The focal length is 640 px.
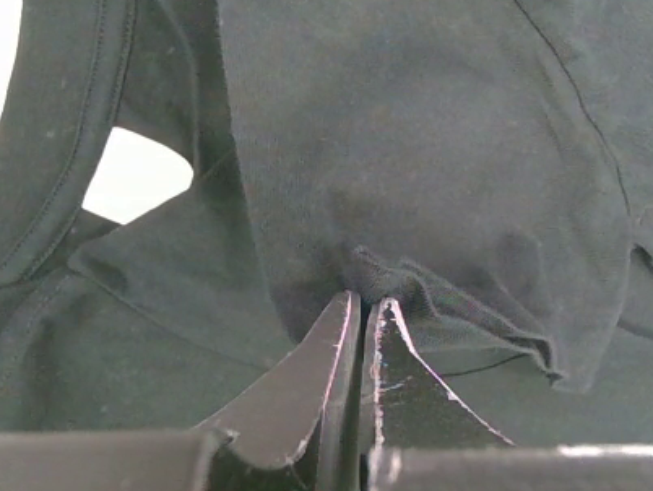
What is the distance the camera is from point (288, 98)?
0.645 feet

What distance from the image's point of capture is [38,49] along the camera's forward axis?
0.21 metres

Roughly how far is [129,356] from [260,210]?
0.08 m

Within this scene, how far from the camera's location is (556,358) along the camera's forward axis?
23.2 centimetres

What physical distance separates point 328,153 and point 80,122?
81mm

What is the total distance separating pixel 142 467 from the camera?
3.4 centimetres

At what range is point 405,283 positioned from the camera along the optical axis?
17.5cm

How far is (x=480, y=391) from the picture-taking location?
25.9 centimetres

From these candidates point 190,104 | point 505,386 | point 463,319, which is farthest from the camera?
point 505,386

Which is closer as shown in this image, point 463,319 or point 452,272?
point 463,319

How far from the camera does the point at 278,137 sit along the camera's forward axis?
0.642ft

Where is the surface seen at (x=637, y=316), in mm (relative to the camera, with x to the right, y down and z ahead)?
(136, 31, 265)

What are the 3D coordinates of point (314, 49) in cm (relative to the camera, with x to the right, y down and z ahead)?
(-0.4, -6.2, 19.9)

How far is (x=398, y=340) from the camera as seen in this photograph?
0.11 m

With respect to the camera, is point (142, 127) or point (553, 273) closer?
point (142, 127)

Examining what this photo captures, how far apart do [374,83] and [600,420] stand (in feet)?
0.58

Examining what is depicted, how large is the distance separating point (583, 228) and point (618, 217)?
0.67 inches

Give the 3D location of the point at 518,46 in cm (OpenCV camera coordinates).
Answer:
(7.2, -7.4, 22.6)

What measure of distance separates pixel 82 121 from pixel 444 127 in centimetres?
12.0

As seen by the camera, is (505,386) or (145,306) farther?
(505,386)

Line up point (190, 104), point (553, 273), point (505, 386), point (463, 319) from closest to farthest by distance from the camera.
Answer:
point (463, 319) → point (190, 104) → point (553, 273) → point (505, 386)

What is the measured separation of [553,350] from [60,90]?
19.0cm

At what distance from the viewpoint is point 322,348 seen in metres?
0.11
